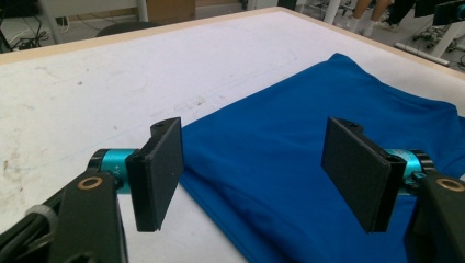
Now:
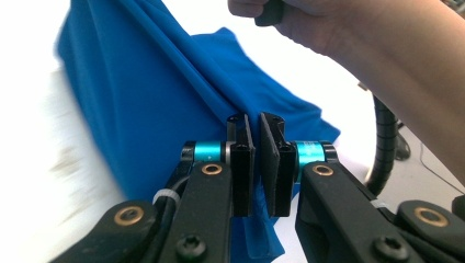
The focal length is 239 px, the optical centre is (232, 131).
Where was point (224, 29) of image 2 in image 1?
[337, 54]
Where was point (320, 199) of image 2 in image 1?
on the gripper
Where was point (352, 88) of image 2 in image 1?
out of view
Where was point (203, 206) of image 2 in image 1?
on the gripper
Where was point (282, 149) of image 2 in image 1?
on the gripper
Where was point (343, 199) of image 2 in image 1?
on the gripper
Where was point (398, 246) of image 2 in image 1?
on the gripper
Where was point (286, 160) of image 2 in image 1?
on the gripper
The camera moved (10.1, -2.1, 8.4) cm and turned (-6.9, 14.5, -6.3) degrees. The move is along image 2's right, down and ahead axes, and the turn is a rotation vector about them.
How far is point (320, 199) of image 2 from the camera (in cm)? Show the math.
In image 1: it moves with the camera, so can't triangulate
Depth ≈ 6.2 cm
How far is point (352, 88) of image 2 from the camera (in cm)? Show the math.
In image 1: out of view, so can't triangulate
Depth ≈ 41.2 cm
